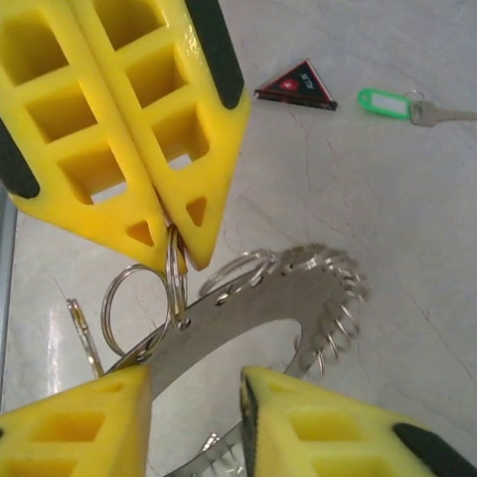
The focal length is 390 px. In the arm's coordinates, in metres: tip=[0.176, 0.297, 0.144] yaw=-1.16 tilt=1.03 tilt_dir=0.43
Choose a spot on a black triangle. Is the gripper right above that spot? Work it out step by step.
Black triangle: at (298, 87)
Spot straight below the gripper: (201, 444)
Offset right in the picture ≈ 0.088 m
Offset up in the picture ≈ 0.270 m
Picture right, in the arm's axes = (cos(yaw), sin(yaw)) = (cos(-1.16), sin(-1.16)) = (0.399, -0.917)
Picture up, in the arm's axes = (-sin(yaw), cos(yaw)) = (0.917, 0.399)
Move = offset right · picture right + offset up · picture up = 0.088 · (0.399, -0.917) + 0.270 · (0.917, 0.399) = (0.283, 0.027) m
Goal = tip + move = (0.176, 0.297) + (0.283, 0.027) = (0.459, 0.324) m
Distance to move = √(0.283² + 0.027²) = 0.284 m
Lined up (within 0.02 m)? 0.284 ≥ 0.02, so no
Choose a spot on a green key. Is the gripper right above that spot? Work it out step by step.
Green key: at (393, 102)
Spot straight below the gripper: (201, 444)
Offset right in the picture ≈ 0.161 m
Offset up in the picture ≈ 0.246 m
Picture right, in the arm's axes = (cos(yaw), sin(yaw)) = (cos(-1.16), sin(-1.16)) = (0.399, -0.917)
Picture up, in the arm's axes = (-sin(yaw), cos(yaw)) = (0.917, 0.399)
Move = offset right · picture right + offset up · picture up = 0.161 · (0.399, -0.917) + 0.246 · (0.917, 0.399) = (0.290, -0.049) m
Goal = tip + move = (0.176, 0.297) + (0.290, -0.049) = (0.466, 0.248) m
Distance to move = √(0.290² + (-0.049)²) = 0.294 m
Lined up (within 0.02 m)? 0.294 ≥ 0.02, so no
